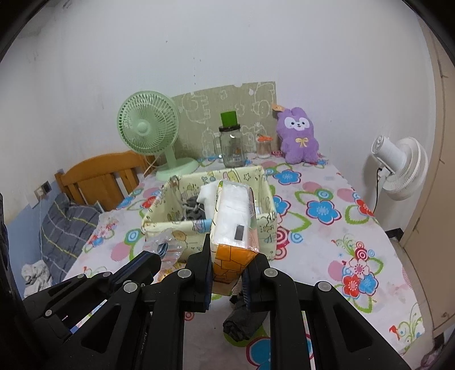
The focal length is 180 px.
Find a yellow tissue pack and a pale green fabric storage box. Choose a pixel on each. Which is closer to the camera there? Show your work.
Yellow tissue pack: at (234, 243), depth ≈ 7.9 cm
Pale green fabric storage box: at (165, 213), depth ≈ 30.1 cm
Comparison: 7.9 < 30.1
Closer to the camera: yellow tissue pack
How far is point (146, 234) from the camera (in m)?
0.229
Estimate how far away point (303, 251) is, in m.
0.261
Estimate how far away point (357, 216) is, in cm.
29.2
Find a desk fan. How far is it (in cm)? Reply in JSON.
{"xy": [147, 118], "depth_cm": 43.9}
